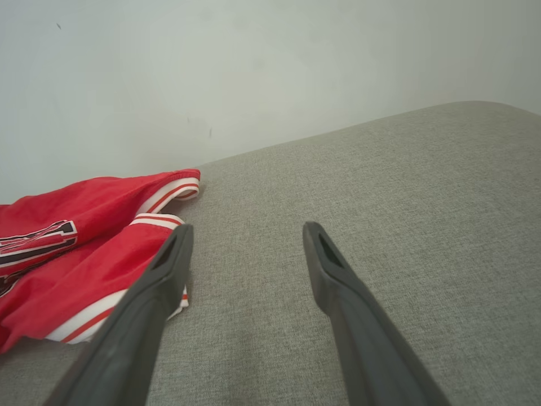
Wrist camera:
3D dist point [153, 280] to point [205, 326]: 0.113 m.
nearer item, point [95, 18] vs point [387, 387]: Point [387, 387].
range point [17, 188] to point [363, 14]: 0.759 m.
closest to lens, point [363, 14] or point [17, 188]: Point [363, 14].
